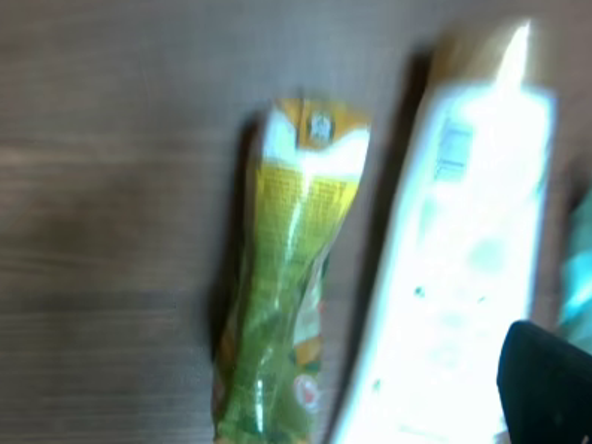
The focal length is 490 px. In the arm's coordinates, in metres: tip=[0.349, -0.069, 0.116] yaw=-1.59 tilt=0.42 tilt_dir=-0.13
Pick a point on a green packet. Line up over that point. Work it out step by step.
Green packet: at (309, 155)
Where the gripper would land: (220, 237)
Error right in the image: about 0.029 m
Error up in the image: about 0.039 m
Image right, in the arm's axes = (cos(yaw), sin(yaw)) = (cos(-1.59), sin(-1.59)) = (-0.019, -1.000)
Image up, in the arm's axes = (-sin(yaw), cos(yaw)) = (1.000, -0.019)
Move = error right * image right + error up * image up = 0.029 * (-0.019, -1.000) + 0.039 * (1.000, -0.019) = (0.038, -0.030) m
Target = tip + move = (0.349, -0.069) + (0.038, -0.030) = (0.387, -0.099) m
Length of the move = sqrt(0.038^2 + (-0.030)^2) = 0.048 m
Lined up before the move (within 0.02 m)? 0.048 >= 0.02, so no
